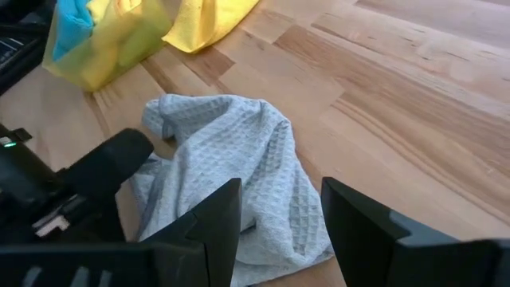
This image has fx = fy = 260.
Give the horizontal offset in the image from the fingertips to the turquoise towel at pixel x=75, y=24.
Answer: Looks like 262 millimeters to the left.
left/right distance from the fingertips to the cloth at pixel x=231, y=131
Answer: 34 millimeters to the left to line up with the cloth at pixel x=231, y=131.
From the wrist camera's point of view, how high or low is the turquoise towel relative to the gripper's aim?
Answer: The turquoise towel is 87 millimeters up.
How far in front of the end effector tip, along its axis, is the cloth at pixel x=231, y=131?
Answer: Still 118 millimeters.
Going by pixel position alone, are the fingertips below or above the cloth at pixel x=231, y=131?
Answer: The fingertips appear below the cloth at pixel x=231, y=131 in the photo.
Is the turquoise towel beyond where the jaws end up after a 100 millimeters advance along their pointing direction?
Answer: yes
